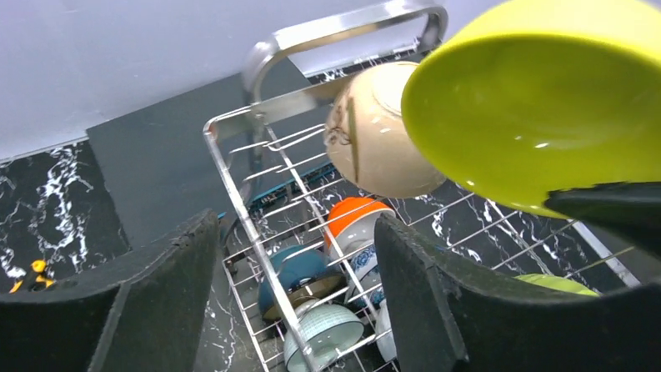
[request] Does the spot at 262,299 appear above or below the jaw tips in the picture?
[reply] In the picture, the spot at 262,299 is below the jaw tips.
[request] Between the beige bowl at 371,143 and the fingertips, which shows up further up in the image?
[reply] The beige bowl at 371,143 is further up in the image.
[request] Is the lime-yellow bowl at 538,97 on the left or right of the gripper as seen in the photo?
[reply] Horizontally, the lime-yellow bowl at 538,97 is offset from the gripper to the right.
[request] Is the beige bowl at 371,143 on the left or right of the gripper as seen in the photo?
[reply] Horizontally, the beige bowl at 371,143 is offset from the gripper to the right.
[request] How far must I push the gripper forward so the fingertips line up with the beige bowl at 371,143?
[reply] The forward distance from the fingertips along the gripper's pointing direction to the beige bowl at 371,143 is 105 mm.
